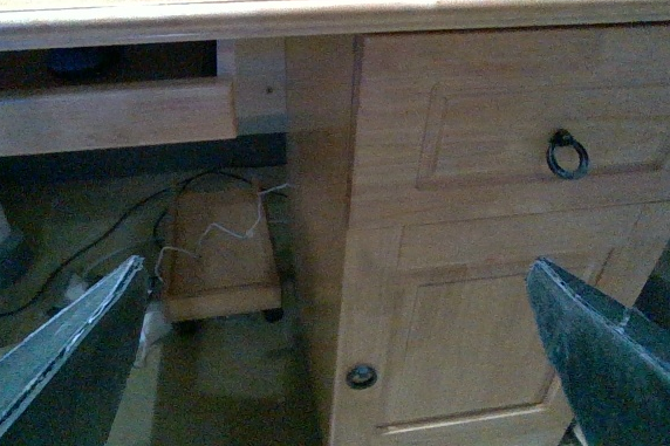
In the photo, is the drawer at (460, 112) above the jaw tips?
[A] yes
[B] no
[A] yes
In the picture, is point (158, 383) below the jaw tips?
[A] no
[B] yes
[B] yes
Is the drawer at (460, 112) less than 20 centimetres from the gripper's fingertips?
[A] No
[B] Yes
[A] No
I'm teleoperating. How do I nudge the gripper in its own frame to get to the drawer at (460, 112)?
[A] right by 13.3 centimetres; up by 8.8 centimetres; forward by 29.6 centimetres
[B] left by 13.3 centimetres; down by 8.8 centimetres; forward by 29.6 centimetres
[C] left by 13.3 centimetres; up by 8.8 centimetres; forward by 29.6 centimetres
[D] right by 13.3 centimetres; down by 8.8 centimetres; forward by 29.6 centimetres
[D] right by 13.3 centimetres; down by 8.8 centimetres; forward by 29.6 centimetres
